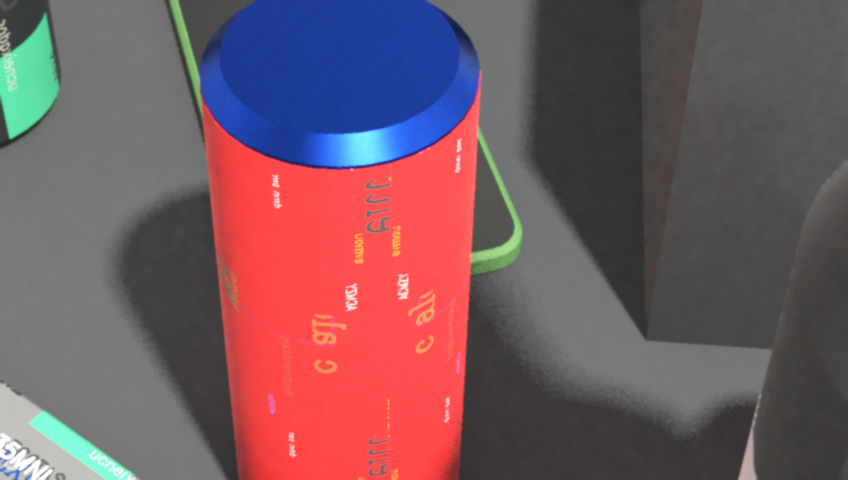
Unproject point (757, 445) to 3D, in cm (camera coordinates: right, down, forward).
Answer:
(4.6, 2.8, 24.0)

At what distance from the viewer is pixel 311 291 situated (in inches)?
13.19

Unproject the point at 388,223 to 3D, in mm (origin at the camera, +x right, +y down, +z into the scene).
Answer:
(-7, -3, 323)

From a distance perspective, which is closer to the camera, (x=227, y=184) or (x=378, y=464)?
(x=227, y=184)

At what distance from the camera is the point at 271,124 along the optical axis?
31.2 centimetres

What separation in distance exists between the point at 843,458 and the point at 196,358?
0.26 meters

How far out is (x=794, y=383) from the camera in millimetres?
219

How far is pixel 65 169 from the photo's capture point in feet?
1.62

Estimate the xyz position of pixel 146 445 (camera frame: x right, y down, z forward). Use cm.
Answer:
(-6.8, 5.1, 42.8)

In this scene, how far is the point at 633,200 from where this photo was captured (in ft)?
1.61

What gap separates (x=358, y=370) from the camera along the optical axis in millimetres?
352

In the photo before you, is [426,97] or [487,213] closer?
[426,97]

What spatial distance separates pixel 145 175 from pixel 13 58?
0.160ft

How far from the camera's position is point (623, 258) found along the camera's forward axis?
474 millimetres

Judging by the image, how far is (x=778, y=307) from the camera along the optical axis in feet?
1.45

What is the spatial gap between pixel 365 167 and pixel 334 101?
0.01 metres

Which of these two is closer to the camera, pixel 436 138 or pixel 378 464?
pixel 436 138

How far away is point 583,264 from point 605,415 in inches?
2.04

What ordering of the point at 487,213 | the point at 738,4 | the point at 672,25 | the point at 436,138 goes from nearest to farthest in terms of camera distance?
the point at 436,138 < the point at 738,4 < the point at 672,25 < the point at 487,213

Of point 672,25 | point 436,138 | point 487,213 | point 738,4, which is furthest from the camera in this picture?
point 487,213

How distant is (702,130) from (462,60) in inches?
3.69

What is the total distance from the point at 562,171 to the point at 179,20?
127 millimetres

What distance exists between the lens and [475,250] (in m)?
0.46
